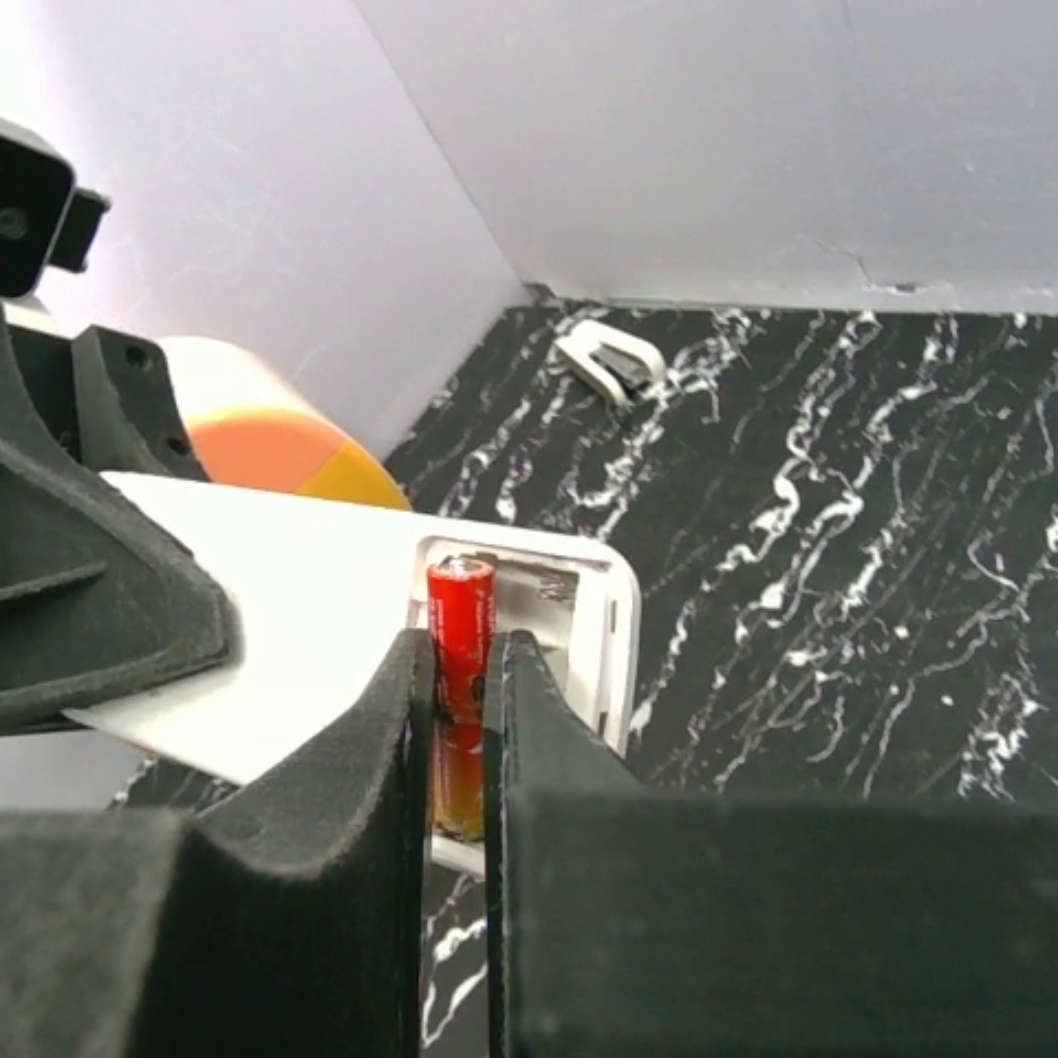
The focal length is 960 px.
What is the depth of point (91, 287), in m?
0.69
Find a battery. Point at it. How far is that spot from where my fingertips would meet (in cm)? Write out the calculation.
Where the fingertips would meet: pixel (466, 652), depth ≈ 14.9 cm
Battery: pixel (459, 578), depth ≈ 13.9 cm
Forward = object depth − fingertip depth = 13.9 − 14.9 = -1.0 cm
Right of the fingertips ≈ -0.1 cm
Down from the fingertips ≈ -1.2 cm
Distance = √(forward² + right² + down²) = √((-1.0)² + (-0.1)² + (-1.2)²) = 1.6 cm
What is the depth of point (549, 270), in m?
0.93
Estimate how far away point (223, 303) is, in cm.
75.9
